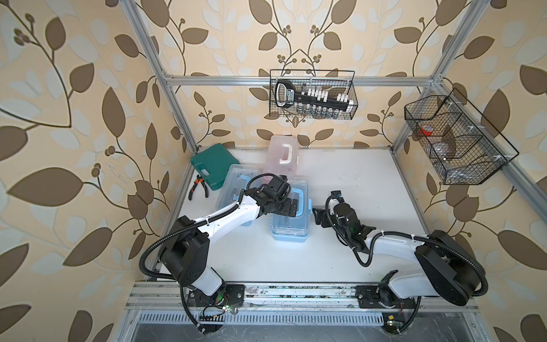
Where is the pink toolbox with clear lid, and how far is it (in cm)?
(282, 156), 102.3 cm
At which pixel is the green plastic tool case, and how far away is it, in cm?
(216, 160), 111.2 cm
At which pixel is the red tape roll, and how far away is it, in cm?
(426, 130), 82.0 cm
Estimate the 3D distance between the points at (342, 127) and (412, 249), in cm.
77.7
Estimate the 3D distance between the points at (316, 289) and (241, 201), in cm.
47.7
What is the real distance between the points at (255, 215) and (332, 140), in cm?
78.5
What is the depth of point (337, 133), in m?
1.183
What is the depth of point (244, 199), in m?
0.594
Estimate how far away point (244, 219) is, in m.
0.557
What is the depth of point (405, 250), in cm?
51.2
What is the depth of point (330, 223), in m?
0.678
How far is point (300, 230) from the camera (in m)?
0.814
